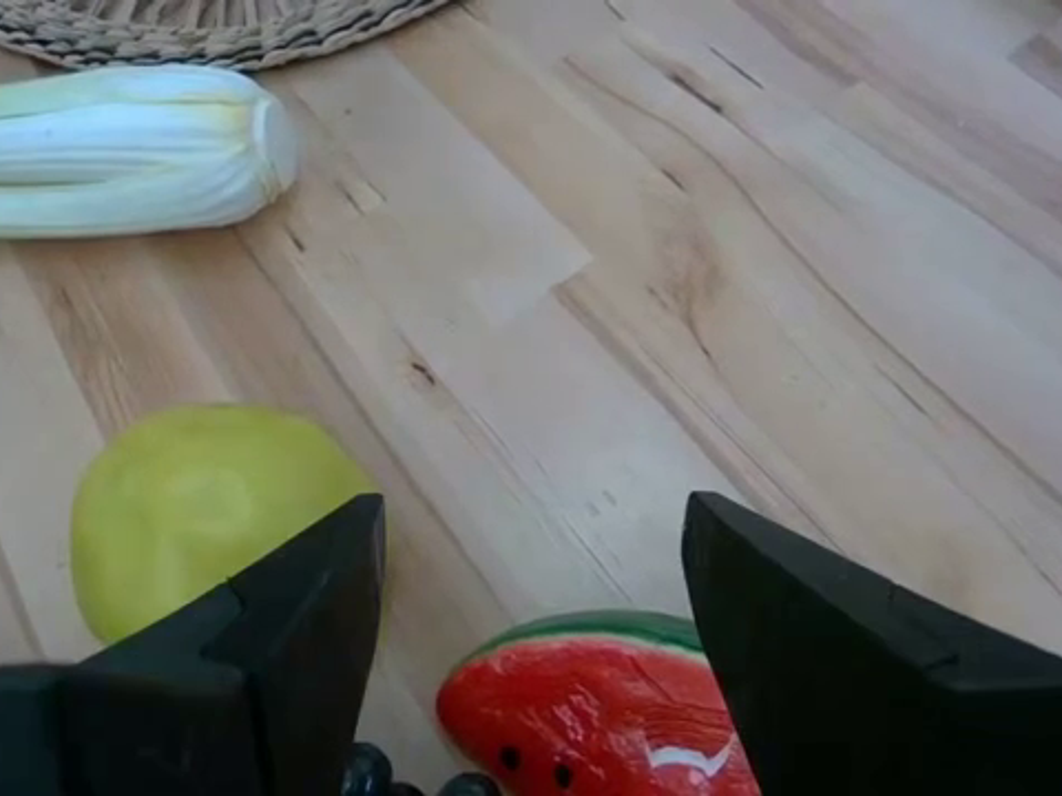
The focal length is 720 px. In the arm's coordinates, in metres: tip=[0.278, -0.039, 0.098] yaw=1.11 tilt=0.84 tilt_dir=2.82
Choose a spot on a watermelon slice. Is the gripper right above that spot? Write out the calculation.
Watermelon slice: pixel (607, 708)
Where the gripper would land: (565, 616)
Error right in the image: about 0.008 m
Error up in the image: about -0.021 m
Image right, in the arm's axes = (cos(yaw), sin(yaw)) = (cos(1.11), sin(1.11)) = (0.445, 0.896)
Image up, in the arm's axes = (-sin(yaw), cos(yaw)) = (-0.896, 0.445)
Move = error right * image right + error up * image up = 0.008 * (0.445, 0.896) + (-0.021) * (-0.896, 0.445) = (0.022, -0.002) m
Goal = tip + move = (0.278, -0.039) + (0.022, -0.002) = (0.300, -0.041) m
Distance to move = sqrt(0.022^2 + (-0.002)^2) = 0.022 m
Lined up (within 0.02 m)? 0.022 >= 0.02, so no
